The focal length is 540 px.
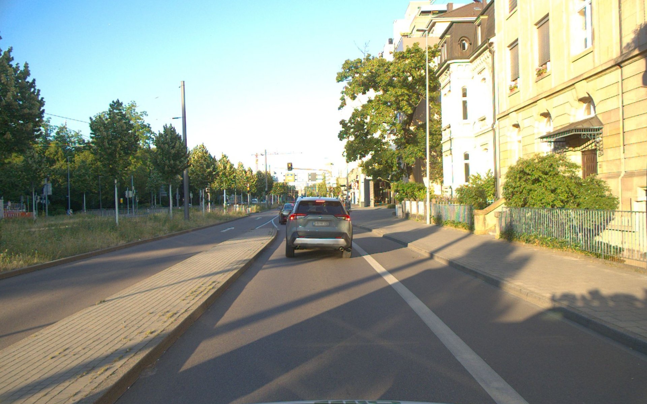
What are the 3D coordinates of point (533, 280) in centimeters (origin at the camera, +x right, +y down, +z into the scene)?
(381, 145, 1011)

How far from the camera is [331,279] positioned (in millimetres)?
11040

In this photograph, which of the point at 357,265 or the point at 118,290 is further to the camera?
the point at 357,265

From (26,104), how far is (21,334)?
35.5ft

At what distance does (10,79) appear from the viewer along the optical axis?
600 inches

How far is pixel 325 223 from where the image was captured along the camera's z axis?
14.2m

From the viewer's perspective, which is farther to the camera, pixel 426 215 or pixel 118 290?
pixel 426 215

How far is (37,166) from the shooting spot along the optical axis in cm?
4509

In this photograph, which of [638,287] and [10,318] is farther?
[638,287]

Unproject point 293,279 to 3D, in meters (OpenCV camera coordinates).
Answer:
(-0.70, 1.55, 10.92)

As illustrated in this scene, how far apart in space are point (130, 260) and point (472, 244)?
10394mm

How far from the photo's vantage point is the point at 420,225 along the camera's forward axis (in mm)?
29869

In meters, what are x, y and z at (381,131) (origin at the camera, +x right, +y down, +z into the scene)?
(3.89, -4.77, 40.35)

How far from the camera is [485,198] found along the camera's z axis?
81.4 feet

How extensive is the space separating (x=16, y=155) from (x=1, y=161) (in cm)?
44

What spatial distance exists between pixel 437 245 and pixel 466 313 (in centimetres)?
1024

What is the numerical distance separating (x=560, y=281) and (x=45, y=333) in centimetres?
827

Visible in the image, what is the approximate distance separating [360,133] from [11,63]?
30.2 m

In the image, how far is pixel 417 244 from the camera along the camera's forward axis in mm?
19178

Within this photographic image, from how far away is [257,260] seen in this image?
14409 mm

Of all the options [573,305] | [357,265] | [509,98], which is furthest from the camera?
[509,98]

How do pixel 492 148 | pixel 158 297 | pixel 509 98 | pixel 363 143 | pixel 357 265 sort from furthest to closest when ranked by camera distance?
1. pixel 363 143
2. pixel 492 148
3. pixel 509 98
4. pixel 357 265
5. pixel 158 297

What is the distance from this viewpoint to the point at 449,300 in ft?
28.6
